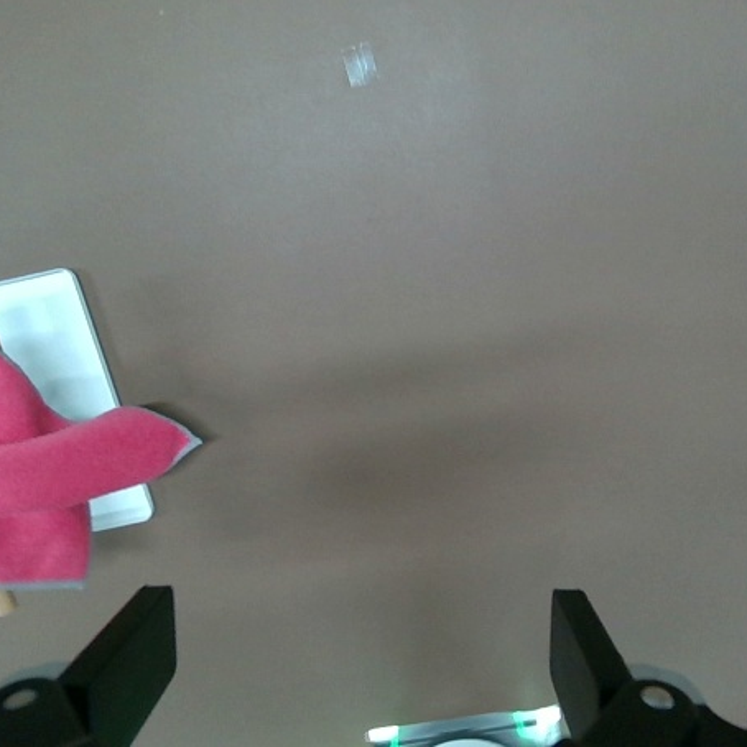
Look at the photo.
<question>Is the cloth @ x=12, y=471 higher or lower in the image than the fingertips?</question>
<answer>higher</answer>
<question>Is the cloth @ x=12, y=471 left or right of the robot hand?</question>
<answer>left</answer>
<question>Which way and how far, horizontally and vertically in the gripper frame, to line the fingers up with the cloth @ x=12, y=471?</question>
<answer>left by 270 millimeters and down by 42 millimeters</answer>
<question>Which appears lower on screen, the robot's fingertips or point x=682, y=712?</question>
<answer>point x=682, y=712</answer>
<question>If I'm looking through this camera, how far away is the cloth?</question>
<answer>449 millimeters</answer>
